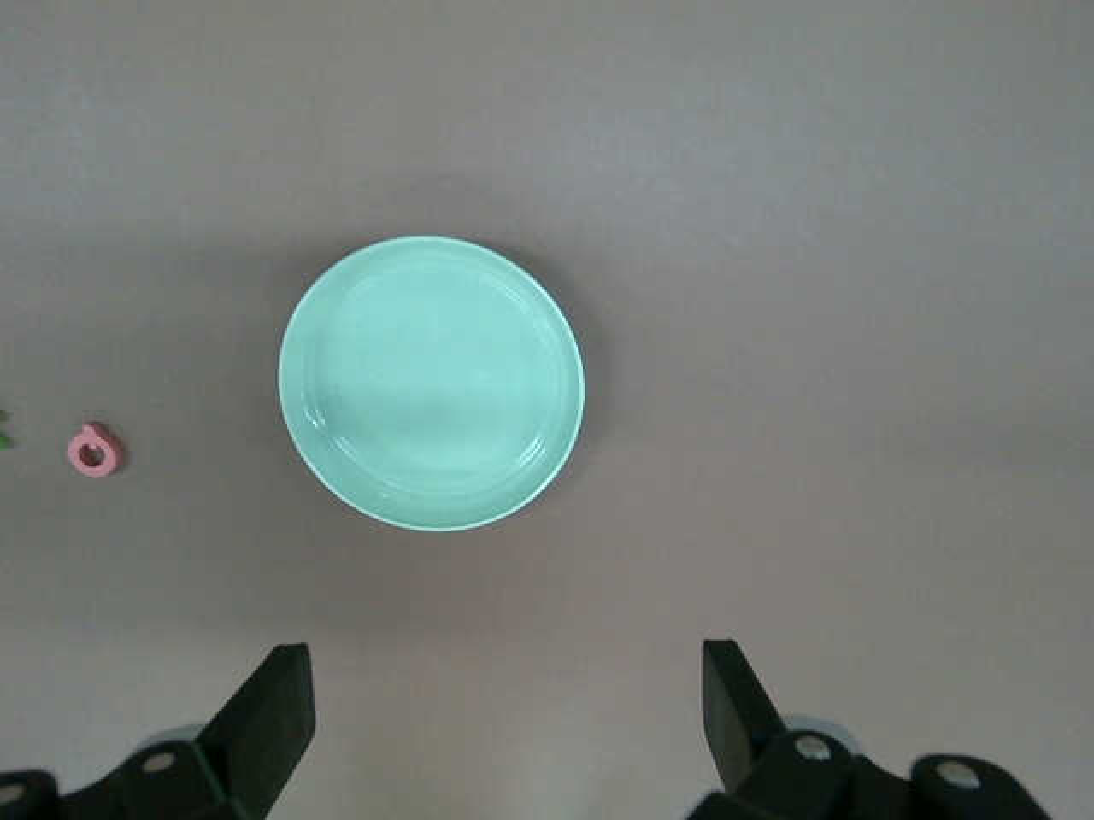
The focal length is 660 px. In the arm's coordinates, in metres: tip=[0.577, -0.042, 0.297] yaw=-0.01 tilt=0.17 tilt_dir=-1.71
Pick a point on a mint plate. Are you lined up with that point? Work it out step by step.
Mint plate: pixel (431, 383)
Going straight down, the gripper lands at: (539, 380)
Offset right in the picture: about -0.073 m
Offset up in the picture: about -0.002 m
Picture right, in the arm's axes = (cos(yaw), sin(yaw)) = (cos(-0.01), sin(-0.01)) = (1.000, -0.010)
Picture up, in the arm's axes = (-sin(yaw), cos(yaw)) = (0.010, 1.000)
Move = offset right * picture right + offset up * picture up = -0.073 * (1.000, -0.010) + (-0.002) * (0.010, 1.000) = (-0.073, -0.001) m
Goal = tip + move = (0.577, -0.042) + (-0.073, -0.001) = (0.504, -0.043) m
Distance to move = sqrt((-0.073)^2 + (-0.001)^2) = 0.073 m
Lined up (within 0.02 m)? 0.073 >= 0.02, so no
